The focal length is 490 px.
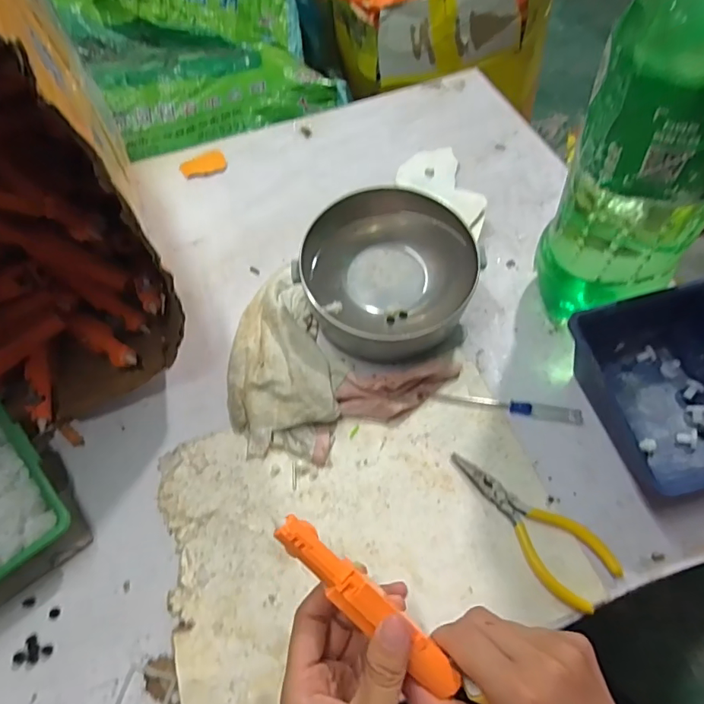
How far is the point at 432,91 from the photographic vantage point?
616 mm

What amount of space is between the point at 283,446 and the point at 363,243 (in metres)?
0.177

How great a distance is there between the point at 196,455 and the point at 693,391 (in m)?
0.397

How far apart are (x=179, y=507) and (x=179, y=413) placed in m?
0.081

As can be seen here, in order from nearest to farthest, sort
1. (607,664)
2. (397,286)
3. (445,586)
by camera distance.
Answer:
(445,586), (397,286), (607,664)

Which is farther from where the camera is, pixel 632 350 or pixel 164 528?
pixel 632 350

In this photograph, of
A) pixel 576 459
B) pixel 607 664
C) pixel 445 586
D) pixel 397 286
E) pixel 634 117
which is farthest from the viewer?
pixel 607 664

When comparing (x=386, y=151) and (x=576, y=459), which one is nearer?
(x=576, y=459)

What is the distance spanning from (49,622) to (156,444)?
0.135 meters

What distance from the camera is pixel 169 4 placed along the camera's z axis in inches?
31.99

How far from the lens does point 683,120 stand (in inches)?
10.17

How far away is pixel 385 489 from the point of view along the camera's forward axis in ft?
1.220

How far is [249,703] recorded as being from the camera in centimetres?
30.3

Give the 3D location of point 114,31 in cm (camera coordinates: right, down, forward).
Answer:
(-37.5, -50.6, 78.0)

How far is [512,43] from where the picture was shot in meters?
0.715

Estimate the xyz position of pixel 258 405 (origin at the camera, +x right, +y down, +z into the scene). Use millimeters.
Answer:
(-76, 43, 399)

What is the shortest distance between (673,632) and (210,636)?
2.968ft

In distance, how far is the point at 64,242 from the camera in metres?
0.406

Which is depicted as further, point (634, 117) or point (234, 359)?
point (234, 359)

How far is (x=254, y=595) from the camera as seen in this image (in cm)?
33.6

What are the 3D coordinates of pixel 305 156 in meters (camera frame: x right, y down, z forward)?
(-0.054, -0.227, 0.575)

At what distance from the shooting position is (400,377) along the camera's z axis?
0.407 meters

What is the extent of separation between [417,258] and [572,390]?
6.70 inches
